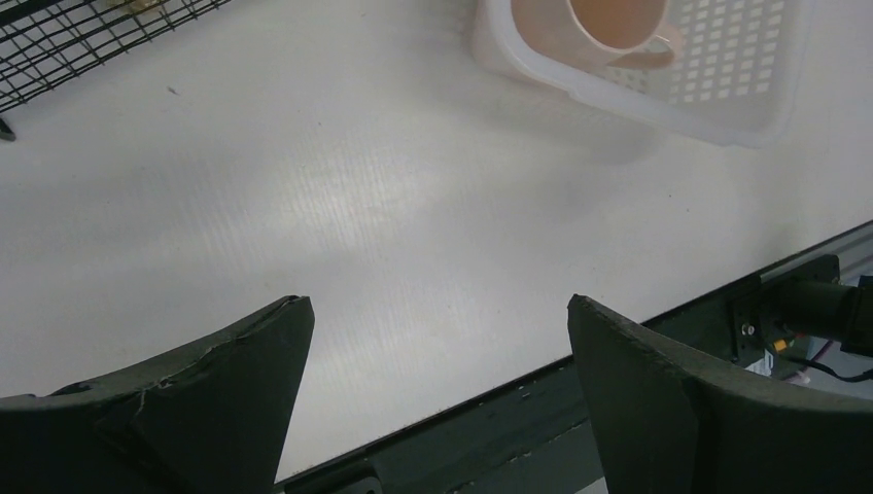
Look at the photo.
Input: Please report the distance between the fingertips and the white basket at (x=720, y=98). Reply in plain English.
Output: Distance from the fingertips to the white basket at (x=720, y=98): 35.1 centimetres.
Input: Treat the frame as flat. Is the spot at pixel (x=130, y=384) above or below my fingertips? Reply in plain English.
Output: The spot at pixel (x=130, y=384) appears below the fingertips in the frame.
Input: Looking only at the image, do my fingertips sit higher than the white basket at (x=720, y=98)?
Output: No.
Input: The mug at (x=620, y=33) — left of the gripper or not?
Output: no
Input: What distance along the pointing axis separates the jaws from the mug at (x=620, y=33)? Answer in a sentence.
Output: Only counting the approach direction, the mug at (x=620, y=33) is forward of the fingertip plane by 22.1 centimetres.
